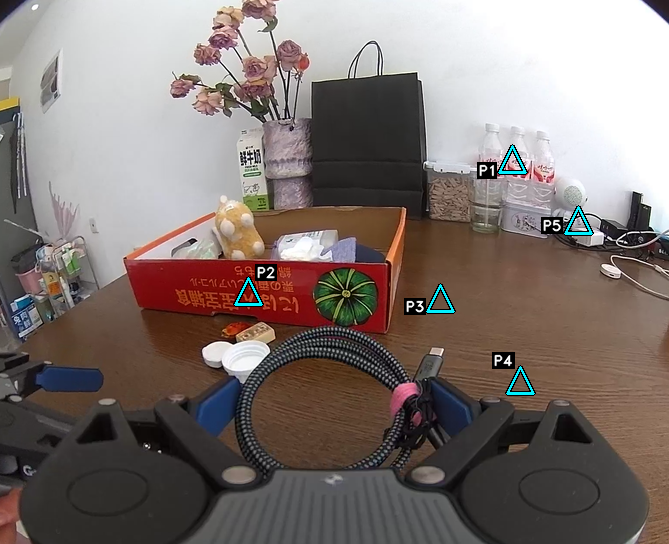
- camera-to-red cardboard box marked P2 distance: 313 millimetres
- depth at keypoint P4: 220 millimetres
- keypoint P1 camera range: 616 millimetres
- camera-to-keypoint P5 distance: 595 millimetres
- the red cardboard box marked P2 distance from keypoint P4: 263 millimetres
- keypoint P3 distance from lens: 356 millimetres
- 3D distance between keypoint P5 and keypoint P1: 217 millimetres
